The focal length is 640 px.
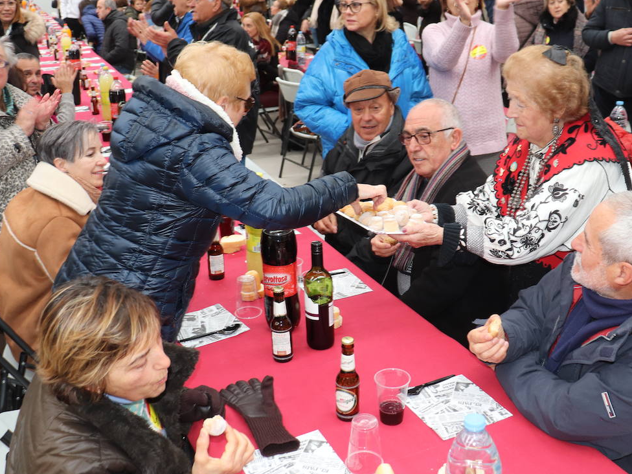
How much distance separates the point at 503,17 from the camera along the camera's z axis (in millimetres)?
3752

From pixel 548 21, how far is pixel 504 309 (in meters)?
5.11

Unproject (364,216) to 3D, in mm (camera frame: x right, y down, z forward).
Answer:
(204, -86, 2700)

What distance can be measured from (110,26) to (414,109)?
22.7ft

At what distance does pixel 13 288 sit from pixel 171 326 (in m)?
0.86

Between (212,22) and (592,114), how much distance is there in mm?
3257

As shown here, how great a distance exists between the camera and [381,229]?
2.53 meters

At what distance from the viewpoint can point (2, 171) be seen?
3.19 metres

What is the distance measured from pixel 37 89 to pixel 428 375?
13.0ft

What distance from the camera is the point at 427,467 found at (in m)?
1.60

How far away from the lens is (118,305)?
1.51m

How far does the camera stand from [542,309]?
2009 mm

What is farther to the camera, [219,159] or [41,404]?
[219,159]

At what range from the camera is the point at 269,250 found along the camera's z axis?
2.28 m

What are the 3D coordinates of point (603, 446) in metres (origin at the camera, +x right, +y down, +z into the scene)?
(0.76, 0.55, 1.66)

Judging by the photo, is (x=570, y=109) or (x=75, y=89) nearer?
(x=570, y=109)

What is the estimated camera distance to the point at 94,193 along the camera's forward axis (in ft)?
9.54

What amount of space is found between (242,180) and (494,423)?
1.01 metres

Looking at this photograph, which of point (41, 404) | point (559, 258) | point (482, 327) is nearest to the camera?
point (41, 404)

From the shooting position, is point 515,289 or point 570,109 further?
point 515,289

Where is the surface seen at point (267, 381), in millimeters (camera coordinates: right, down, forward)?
(-139, 423, 1905)

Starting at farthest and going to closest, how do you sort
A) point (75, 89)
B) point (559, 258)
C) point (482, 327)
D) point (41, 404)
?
point (75, 89) → point (559, 258) → point (482, 327) → point (41, 404)

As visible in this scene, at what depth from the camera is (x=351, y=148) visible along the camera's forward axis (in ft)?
11.0
